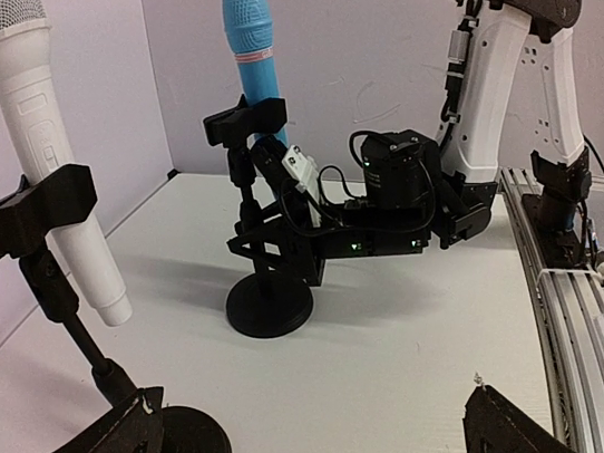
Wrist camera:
The arm's lateral step to align the jaws with the blue microphone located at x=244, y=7 is 63 mm to the left.
Relative to the jaws, the side-to-side position of the round-base stand located at x=260, y=315 is 65 mm to the left.
Ignoring sideways offset, the blue microphone is ahead of the fingertips along the gripper's axis by 289 mm.
Measured along the approach axis, the fingertips are short of the round-base stand located at x=260, y=315 by 287 mm.
To line up on the blue microphone, the camera view shows the gripper should go up.
